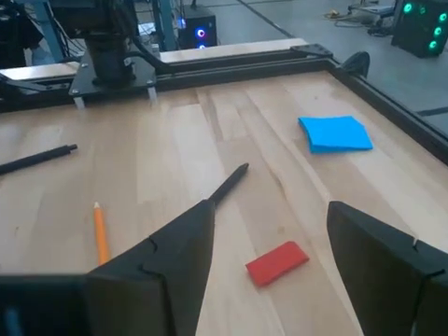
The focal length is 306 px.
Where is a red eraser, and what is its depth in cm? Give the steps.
Pixel: (275, 261)
Endpoints: (250, 278), (301, 249)
Span in pixels = √((301 − 250)² + (278 − 249)²) = 59 px
Actual span ≈ 4.8 cm
Depth = focal length × actual span ÷ span in pixels = 306 × 4.8 ÷ 59 = 24.9 cm
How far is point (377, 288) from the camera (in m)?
0.076
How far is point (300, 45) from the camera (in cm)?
61.7
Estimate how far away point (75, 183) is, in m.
0.322
